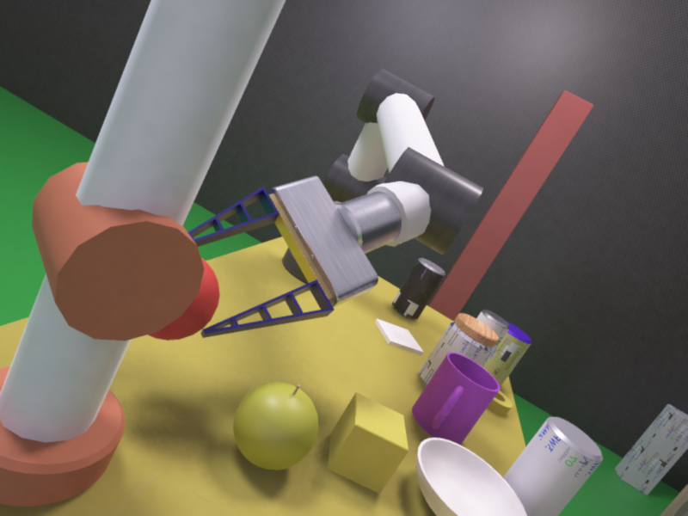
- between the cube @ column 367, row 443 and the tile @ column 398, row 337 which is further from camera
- The tile.
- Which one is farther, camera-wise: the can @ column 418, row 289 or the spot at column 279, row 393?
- That's the can @ column 418, row 289.
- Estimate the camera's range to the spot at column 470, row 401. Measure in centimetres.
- Approximately 62.0 cm.
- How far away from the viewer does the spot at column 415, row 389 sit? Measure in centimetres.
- The spot at column 415, row 389 sits about 74.3 cm away.
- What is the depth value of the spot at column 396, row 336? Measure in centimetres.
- Looks like 88.2 cm.
